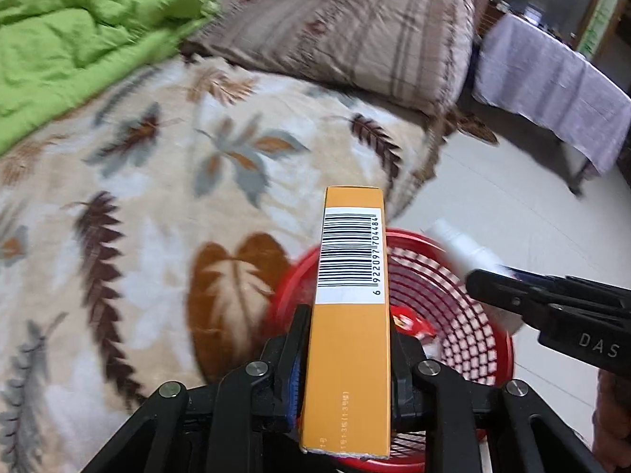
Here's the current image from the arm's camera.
Which way does the striped pillow at (396, 40) have to go in the picture to reach the orange box at (346, 397)? Up or down?

down

Does the orange box at (346, 397) lie farther from the camera than the striped pillow at (396, 40), or closer to it?

closer

Is the orange box at (346, 397) too wide for fingers limited to a 0.4 in opening? (yes/no)

Yes

